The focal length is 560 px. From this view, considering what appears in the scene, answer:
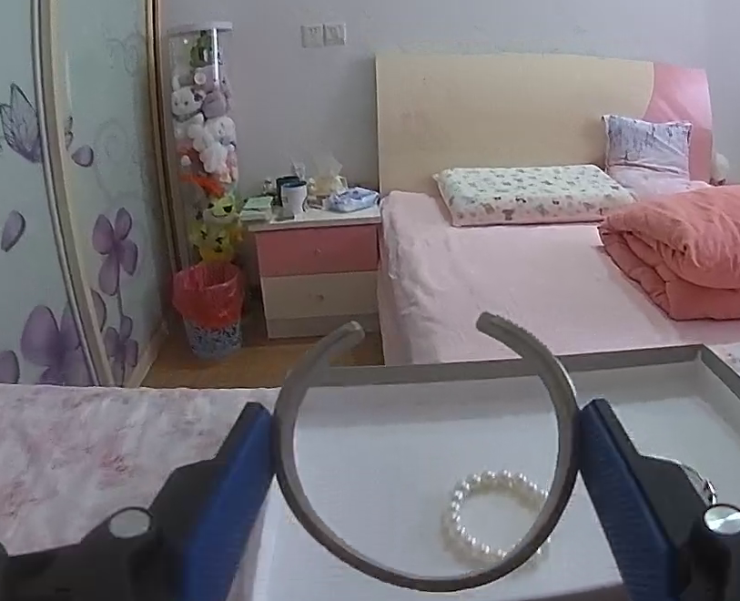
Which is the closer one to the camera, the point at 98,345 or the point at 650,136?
the point at 98,345

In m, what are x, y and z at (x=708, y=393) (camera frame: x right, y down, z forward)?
(0.258, 0.076, 0.370)

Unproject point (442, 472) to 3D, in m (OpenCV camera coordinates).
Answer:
(0.044, 0.107, 0.336)

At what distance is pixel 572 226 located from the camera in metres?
1.734

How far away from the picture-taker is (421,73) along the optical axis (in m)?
2.026

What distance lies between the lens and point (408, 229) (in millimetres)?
1786

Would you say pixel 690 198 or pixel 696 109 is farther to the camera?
pixel 696 109

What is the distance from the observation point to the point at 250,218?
1983 mm

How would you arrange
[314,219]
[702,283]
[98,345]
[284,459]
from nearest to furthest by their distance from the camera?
[284,459] < [702,283] < [98,345] < [314,219]

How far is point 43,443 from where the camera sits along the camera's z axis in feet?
1.210

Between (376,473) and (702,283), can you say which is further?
(702,283)

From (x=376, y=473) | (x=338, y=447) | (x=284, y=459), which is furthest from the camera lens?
(x=338, y=447)

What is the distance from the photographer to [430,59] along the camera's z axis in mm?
2011

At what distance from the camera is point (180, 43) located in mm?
1875

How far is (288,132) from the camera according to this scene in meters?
2.157

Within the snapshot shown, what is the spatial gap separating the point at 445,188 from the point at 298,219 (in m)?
0.535

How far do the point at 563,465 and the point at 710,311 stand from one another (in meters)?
1.235

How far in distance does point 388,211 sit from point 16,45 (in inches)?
53.19

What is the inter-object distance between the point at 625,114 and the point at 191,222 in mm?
1835

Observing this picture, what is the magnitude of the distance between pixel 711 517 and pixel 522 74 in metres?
2.238

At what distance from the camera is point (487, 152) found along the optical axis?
6.983ft

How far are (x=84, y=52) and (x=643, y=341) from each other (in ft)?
5.594

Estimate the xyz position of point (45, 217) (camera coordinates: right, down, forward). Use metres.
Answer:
(-0.867, -0.207, 1.296)
